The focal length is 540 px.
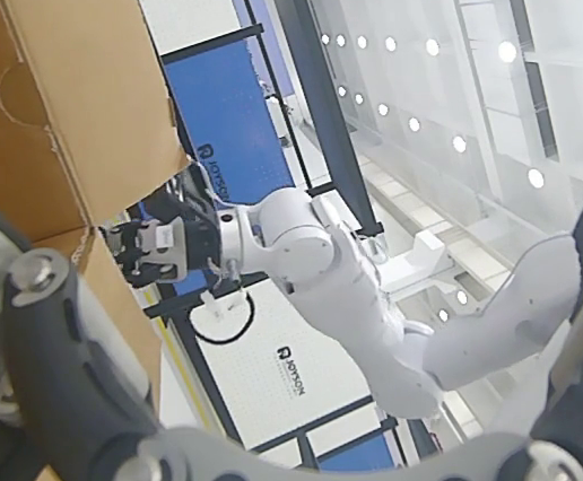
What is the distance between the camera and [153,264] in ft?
2.066

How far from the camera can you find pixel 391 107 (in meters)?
8.058

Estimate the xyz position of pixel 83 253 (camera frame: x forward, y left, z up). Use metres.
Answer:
(0.407, 0.148, -0.008)

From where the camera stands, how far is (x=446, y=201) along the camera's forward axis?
7764mm

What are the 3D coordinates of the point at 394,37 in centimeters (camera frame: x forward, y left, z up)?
(750.6, -150.4, 294.1)

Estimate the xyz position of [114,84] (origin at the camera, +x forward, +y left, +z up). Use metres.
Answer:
(0.463, 0.153, 0.133)

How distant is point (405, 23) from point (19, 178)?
7.558 m

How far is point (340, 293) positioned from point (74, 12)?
442 millimetres

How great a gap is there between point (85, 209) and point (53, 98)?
91mm

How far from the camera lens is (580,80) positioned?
502.7 cm

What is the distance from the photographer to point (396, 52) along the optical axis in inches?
298.85

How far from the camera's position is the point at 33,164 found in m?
0.429

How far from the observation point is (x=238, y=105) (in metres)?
3.017

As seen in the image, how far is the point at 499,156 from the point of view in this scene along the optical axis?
21.504 feet

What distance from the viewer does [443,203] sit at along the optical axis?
7796 mm
